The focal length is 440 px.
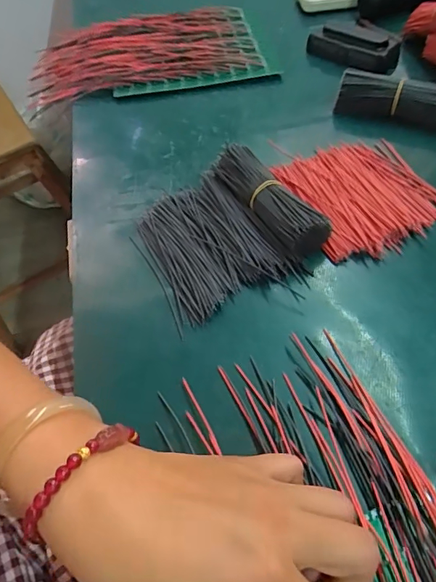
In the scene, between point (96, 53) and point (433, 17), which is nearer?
point (433, 17)

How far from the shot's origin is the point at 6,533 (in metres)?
0.321

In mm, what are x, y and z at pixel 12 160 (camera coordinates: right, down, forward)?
(-402, -255, 876)

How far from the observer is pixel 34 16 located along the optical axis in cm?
126.5

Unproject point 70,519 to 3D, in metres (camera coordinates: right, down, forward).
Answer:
(-0.058, 0.089, 0.174)

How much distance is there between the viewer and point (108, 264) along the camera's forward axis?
1.186 feet

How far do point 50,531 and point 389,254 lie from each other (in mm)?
292

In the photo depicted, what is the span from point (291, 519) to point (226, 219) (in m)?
0.243

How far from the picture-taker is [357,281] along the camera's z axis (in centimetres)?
34.1

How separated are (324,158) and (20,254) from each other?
1211mm

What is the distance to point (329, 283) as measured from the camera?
0.341 meters

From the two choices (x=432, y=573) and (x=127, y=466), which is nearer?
(x=127, y=466)

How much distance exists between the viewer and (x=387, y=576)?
21.7 centimetres

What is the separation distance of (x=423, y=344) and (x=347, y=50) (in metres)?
0.377

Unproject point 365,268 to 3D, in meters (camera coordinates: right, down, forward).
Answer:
(0.117, -0.018, 0.348)

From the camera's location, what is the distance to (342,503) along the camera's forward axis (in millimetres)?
206

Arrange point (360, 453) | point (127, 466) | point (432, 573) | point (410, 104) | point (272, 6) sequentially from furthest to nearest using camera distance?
point (272, 6) > point (410, 104) > point (360, 453) > point (432, 573) > point (127, 466)

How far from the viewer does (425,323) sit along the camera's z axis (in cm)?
31.1

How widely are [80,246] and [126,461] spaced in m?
0.224

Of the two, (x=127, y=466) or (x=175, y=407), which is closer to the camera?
(x=127, y=466)

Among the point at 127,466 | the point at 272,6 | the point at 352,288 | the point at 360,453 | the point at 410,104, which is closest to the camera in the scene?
the point at 127,466

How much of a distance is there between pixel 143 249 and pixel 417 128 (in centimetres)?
30.6

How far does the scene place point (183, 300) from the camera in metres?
0.331
